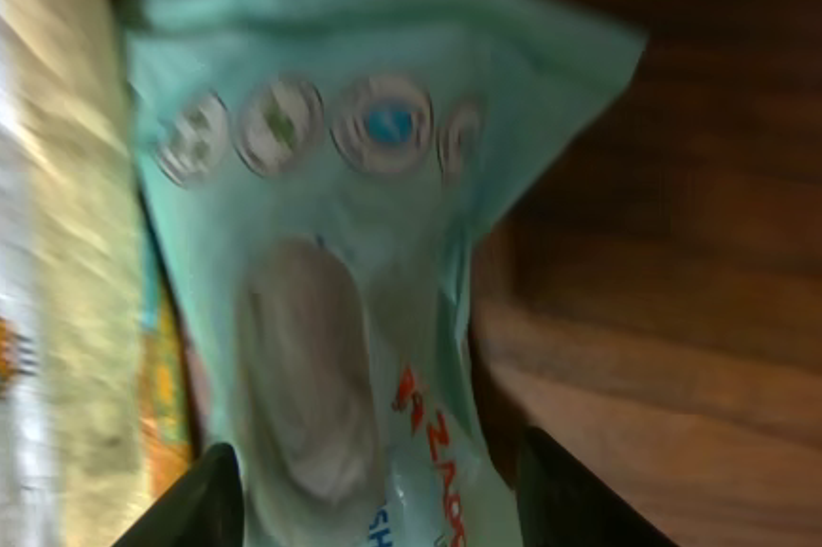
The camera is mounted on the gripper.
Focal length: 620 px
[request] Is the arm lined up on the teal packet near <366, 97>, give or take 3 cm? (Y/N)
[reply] N.
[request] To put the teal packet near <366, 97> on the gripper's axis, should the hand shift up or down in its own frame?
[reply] Up.
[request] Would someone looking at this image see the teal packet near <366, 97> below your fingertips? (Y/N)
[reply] N.
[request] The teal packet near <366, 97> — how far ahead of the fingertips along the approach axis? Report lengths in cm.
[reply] Around 1.6 cm.
